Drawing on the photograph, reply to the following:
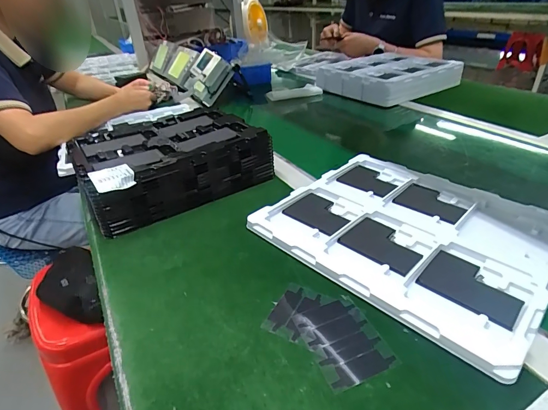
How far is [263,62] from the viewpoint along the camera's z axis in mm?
1256

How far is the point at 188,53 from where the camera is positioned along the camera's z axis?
1201 mm

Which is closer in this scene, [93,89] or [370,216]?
[370,216]

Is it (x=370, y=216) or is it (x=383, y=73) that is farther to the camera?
(x=383, y=73)

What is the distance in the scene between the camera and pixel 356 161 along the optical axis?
23.77 inches

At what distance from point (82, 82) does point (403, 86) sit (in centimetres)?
93.4

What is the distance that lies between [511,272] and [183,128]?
1.749 ft

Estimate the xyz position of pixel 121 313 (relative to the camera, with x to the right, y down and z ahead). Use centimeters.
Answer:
(-15.8, 11.3, 35.1)

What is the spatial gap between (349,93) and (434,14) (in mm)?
471

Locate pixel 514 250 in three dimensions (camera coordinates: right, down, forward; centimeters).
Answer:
(28.0, 5.3, 39.2)

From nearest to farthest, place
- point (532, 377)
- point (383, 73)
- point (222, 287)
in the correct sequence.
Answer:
point (532, 377)
point (222, 287)
point (383, 73)

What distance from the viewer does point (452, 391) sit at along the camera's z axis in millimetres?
269

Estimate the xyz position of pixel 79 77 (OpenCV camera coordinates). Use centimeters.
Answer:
(-57.7, -37.8, 100.1)

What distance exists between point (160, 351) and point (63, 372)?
1.618ft

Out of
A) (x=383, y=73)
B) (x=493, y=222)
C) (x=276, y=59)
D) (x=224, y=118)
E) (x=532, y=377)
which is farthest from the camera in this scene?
(x=276, y=59)

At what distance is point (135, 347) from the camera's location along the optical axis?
1.033ft

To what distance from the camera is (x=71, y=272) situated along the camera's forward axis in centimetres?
69.9

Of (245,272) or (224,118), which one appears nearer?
(245,272)

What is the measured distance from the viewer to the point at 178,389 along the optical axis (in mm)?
281

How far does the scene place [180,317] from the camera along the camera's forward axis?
0.34 m

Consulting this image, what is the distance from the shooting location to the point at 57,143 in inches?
27.81

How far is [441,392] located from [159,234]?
37.3cm
